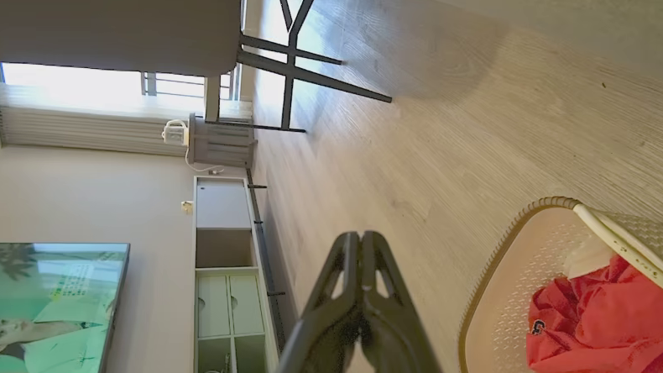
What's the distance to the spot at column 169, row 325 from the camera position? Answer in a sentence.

The spot at column 169, row 325 is at a depth of 245.5 centimeters.

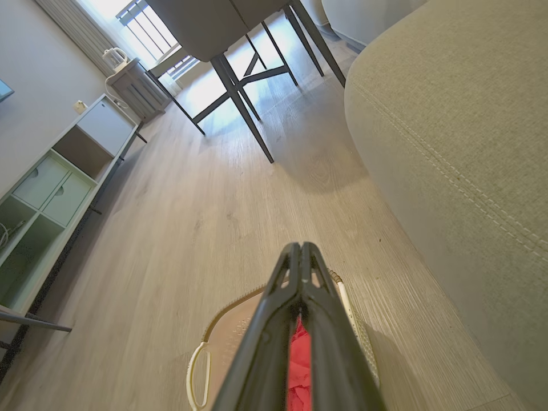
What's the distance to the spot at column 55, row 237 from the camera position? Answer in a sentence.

The spot at column 55, row 237 is at a depth of 169.7 centimeters.

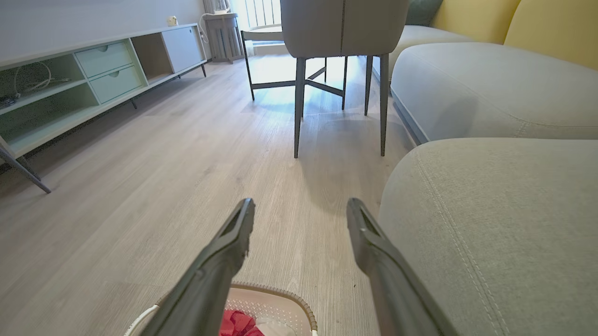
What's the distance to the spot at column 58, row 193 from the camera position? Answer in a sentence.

The spot at column 58, row 193 is at a depth of 100.6 centimeters.

